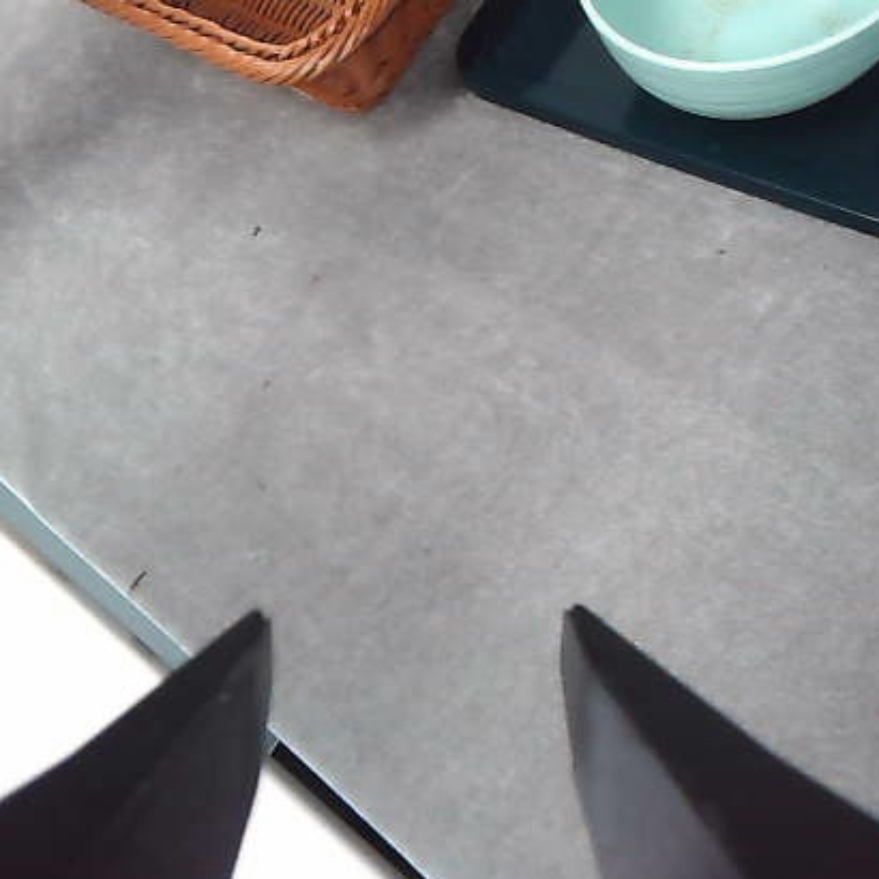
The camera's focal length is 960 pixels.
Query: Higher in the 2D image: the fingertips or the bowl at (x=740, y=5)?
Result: The bowl at (x=740, y=5) is higher in the 2D image.
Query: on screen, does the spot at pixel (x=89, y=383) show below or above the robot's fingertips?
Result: The spot at pixel (x=89, y=383) appears above the robot's fingertips in the picture.
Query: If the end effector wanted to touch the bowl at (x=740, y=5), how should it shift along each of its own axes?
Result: You'd move 12.4 centimeters to the right, 8.2 centimeters up and 29.4 centimeters forward.
